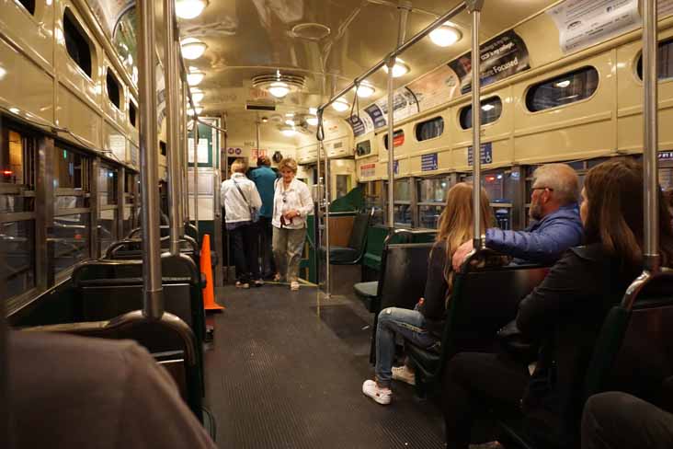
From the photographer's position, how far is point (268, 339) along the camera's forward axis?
4160mm

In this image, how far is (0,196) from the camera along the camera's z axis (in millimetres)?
393

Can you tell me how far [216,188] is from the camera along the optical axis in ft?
20.8

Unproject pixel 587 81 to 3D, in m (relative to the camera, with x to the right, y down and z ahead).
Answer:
(2.17, -1.24, 3.94)

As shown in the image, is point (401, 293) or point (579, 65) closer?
point (401, 293)

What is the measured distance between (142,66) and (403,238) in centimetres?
360

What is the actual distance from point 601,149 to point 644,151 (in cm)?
265

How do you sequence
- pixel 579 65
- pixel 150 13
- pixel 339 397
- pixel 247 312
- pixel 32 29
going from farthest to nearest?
pixel 247 312 > pixel 579 65 > pixel 339 397 > pixel 32 29 > pixel 150 13

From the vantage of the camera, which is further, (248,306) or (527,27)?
(248,306)

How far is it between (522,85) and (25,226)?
4.35m

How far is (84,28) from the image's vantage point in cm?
298

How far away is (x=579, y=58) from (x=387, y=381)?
3141 millimetres

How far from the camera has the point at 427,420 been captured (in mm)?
2641

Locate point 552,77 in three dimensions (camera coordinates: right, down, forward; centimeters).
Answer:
(201, -136, 423)

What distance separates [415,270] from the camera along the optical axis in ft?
10.2

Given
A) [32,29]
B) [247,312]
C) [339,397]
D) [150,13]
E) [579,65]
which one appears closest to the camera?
[150,13]

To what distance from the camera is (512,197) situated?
4.76 m

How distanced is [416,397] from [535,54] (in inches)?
134

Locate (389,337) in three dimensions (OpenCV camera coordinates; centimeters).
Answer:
(33, 71, 285)

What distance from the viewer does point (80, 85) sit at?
276 centimetres

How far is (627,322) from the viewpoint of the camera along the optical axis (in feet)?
4.40

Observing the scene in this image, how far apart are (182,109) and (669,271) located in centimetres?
318
